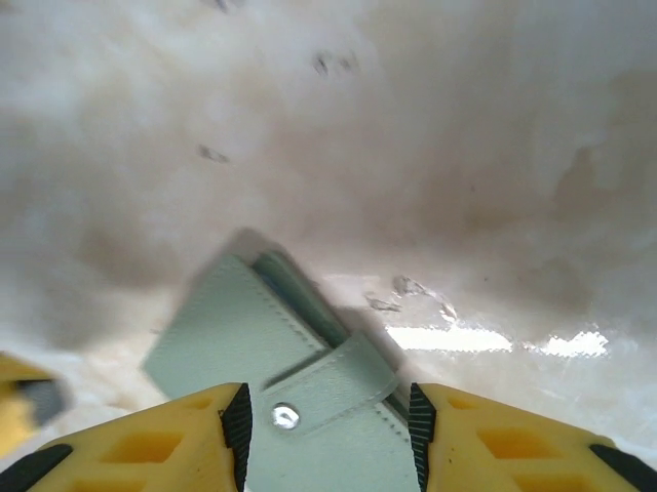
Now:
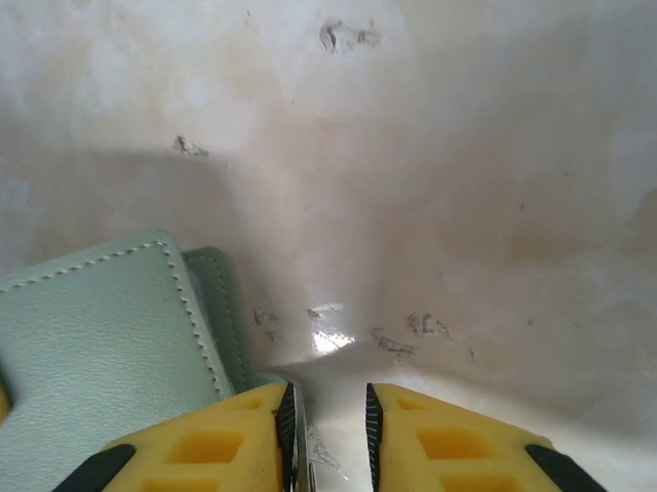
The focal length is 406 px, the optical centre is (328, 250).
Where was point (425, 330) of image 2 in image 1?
[406, 291]
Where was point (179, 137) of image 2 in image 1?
[204, 148]
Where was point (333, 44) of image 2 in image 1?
[324, 71]
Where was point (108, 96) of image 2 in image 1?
[144, 117]
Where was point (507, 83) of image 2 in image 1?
[456, 95]
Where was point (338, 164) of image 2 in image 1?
[332, 163]
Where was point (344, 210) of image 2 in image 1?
[338, 199]
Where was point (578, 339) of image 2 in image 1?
[523, 289]
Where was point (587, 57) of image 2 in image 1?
[512, 74]
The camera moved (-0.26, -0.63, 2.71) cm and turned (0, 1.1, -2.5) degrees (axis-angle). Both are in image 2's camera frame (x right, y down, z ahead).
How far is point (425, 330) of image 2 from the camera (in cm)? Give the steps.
In image 1: (406, 291)
Lens distortion: small
Corrected for the turn = (406, 291) rotated by (0, -1.1, 2.5) degrees = (396, 294)
Parallax in y = 294 - 330 = -36 px
Pixels from centre = 294 - 250 = 44 px
Depth = (focal length * move down - pixels from centre * move ahead) / parallax = (406 * (-0.63) - 44 * 2.71) / (-36) = (-255.78 - 119.24) / (-36) = -375.02 / (-36) = 10.4 cm
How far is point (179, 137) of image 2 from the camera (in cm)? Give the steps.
In image 1: (204, 148)
Lens distortion: small
Corrected for the turn = (204, 148) rotated by (0, -1.1, 2.5) degrees = (200, 142)
Parallax in x = 200 - 179 = 21 px
Pixels from centre = 200 - 328 = -128 px
Depth = (focal length * move right - pixels from centre * move ahead) / parallax = (406 * (-0.26) - (-128) * 2.71) / 21 = (-105.56 - (-346.88)) / 21 = 241.32 / 21 = 11.5 cm
